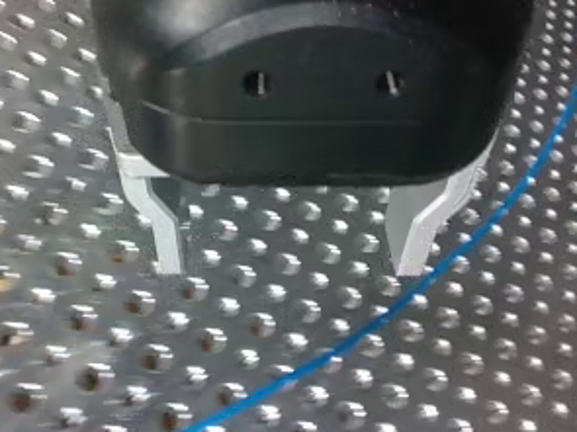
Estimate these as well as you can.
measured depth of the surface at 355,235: 9.9 inches.
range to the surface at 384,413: 8.5 inches.
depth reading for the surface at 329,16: 2.8 inches.
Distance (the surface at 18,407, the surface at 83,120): 4.3 inches.
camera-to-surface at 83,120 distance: 8.9 inches.
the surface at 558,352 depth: 10.4 inches.
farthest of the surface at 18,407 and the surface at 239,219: The surface at 239,219.
